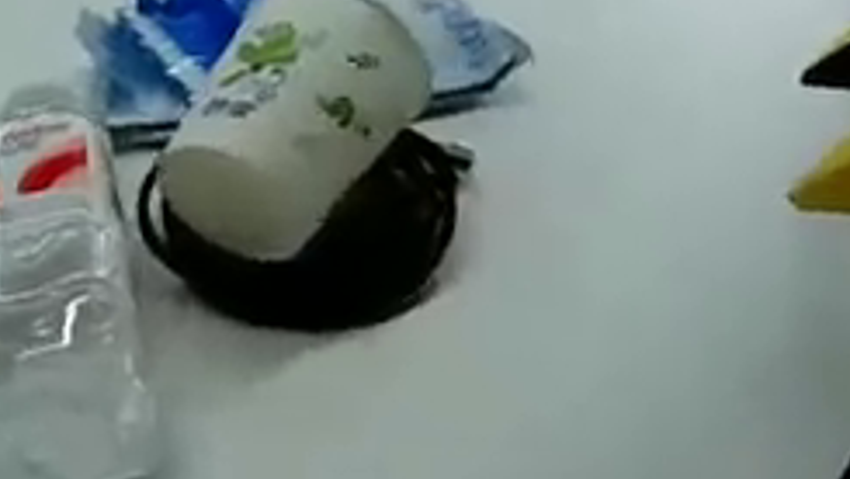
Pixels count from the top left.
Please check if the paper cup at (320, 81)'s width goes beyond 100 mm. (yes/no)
No.
